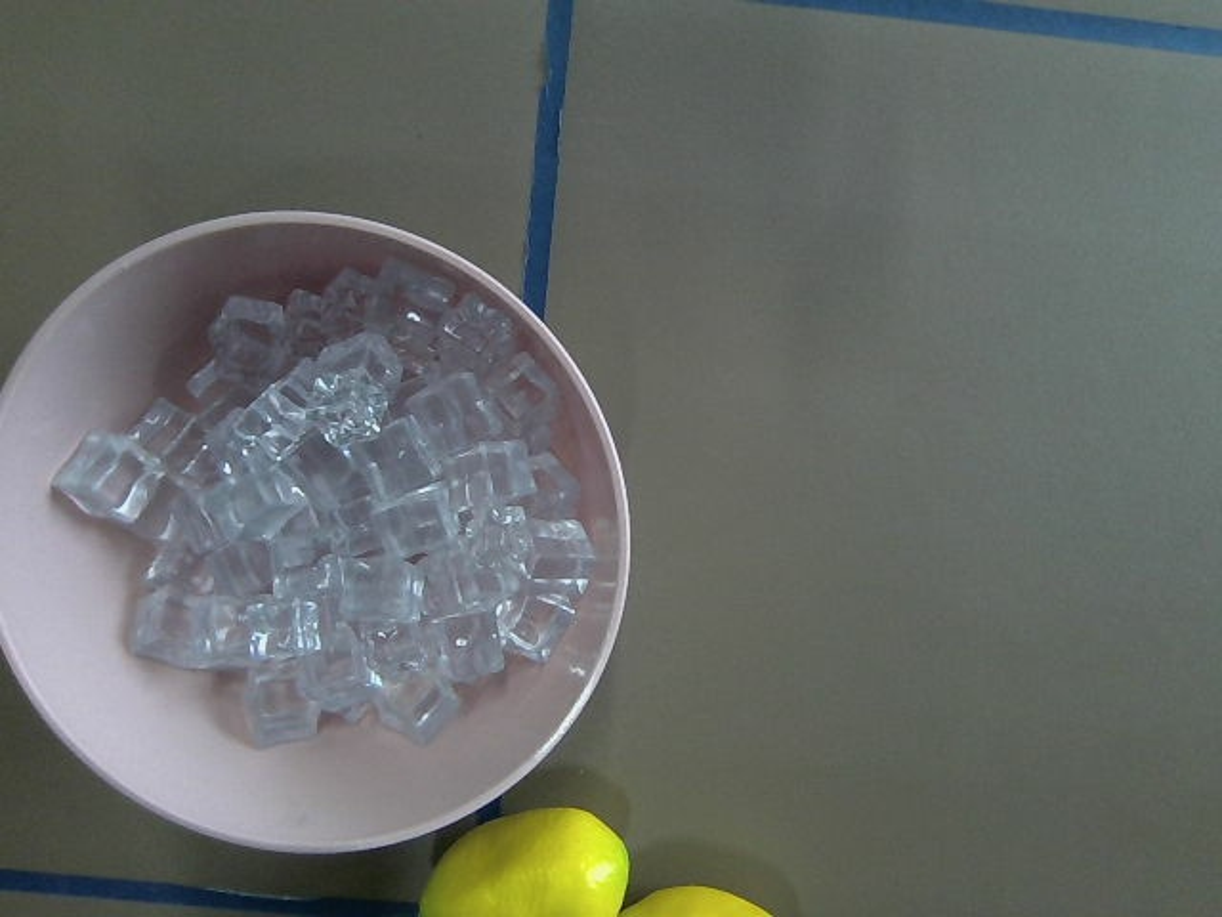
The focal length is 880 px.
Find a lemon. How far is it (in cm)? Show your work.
Location: (541, 860)
Edge pixels: (440, 862), (627, 862)
Span in the image = 627 − 440 = 187 px
Physical span ≈ 7.6 cm
Distance = focal length × physical span ÷ span in the image = 880 × 7.6 ÷ 187 = 35.8 cm
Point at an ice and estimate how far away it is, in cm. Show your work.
Location: (281, 715)
Edge pixels: (245, 710), (307, 698)
Span in the image = √((307 − 245)² + (710 − 698)²) = 63 px
Physical span ≈ 2.4 cm
Distance = focal length × physical span ÷ span in the image = 880 × 2.4 ÷ 63 = 33.5 cm
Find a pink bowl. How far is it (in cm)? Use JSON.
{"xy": [155, 726], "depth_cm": 30.7}
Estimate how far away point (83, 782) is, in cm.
37.7
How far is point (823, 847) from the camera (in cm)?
38.8
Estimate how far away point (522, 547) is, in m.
0.314
